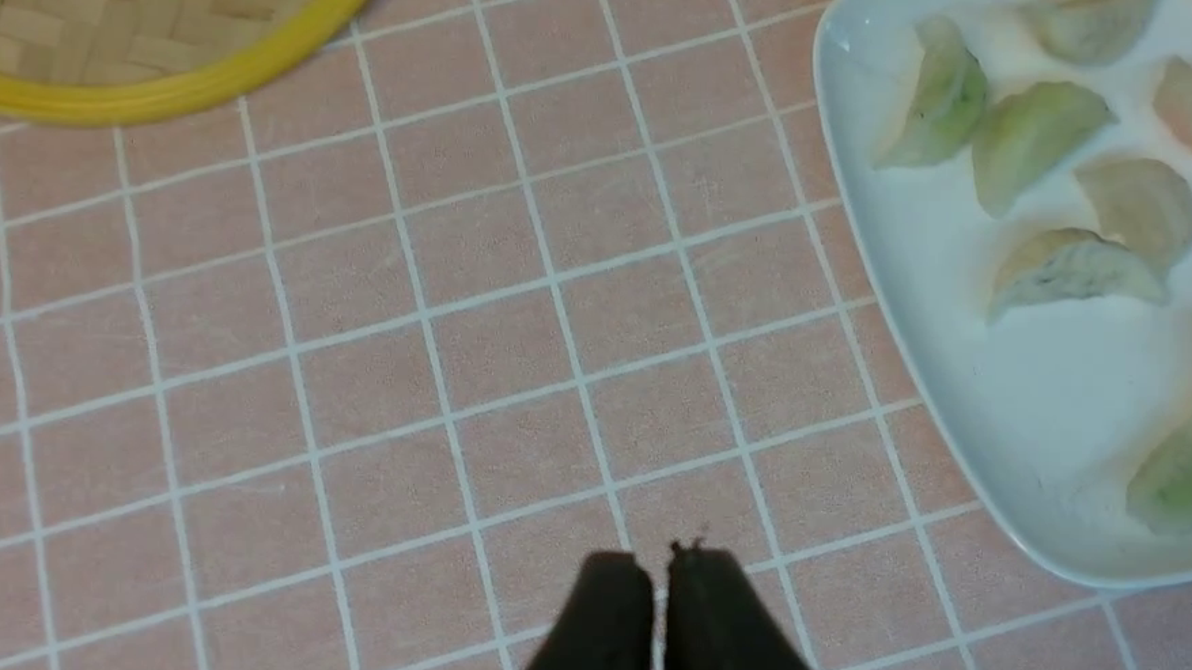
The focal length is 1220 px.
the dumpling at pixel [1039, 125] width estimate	3.0 cm
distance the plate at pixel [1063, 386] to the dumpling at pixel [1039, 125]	9.1 cm
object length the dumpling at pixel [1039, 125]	4.9 cm
